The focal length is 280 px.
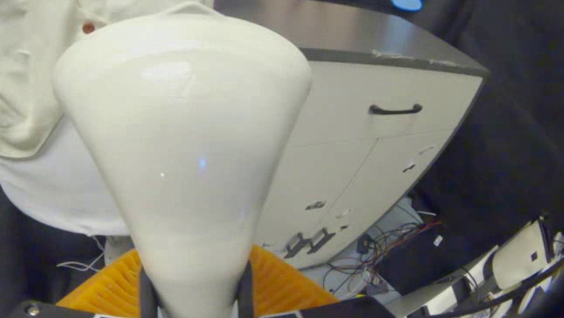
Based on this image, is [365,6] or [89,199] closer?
[89,199]

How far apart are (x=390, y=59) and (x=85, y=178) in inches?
18.20

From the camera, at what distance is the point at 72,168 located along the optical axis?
325 mm

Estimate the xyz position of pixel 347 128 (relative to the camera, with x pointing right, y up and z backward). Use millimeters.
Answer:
(94, 45, -391)

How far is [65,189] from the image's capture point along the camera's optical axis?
1.131 ft

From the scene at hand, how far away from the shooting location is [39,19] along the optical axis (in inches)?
6.87

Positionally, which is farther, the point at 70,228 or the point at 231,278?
the point at 70,228

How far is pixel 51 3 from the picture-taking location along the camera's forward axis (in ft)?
0.56

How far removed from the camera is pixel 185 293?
0.10 metres

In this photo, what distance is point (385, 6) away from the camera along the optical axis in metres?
0.73

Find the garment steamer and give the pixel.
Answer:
(183, 151)

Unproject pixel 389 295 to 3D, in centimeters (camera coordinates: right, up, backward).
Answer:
(48.6, -63.8, -94.7)

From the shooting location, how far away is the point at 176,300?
3.86 inches

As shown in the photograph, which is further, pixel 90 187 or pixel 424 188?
pixel 424 188

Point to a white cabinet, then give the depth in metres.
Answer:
(380, 126), 0.414 metres

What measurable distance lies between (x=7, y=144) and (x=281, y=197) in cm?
44.6

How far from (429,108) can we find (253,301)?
458 millimetres

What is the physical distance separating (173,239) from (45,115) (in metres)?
0.31

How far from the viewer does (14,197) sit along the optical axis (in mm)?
328
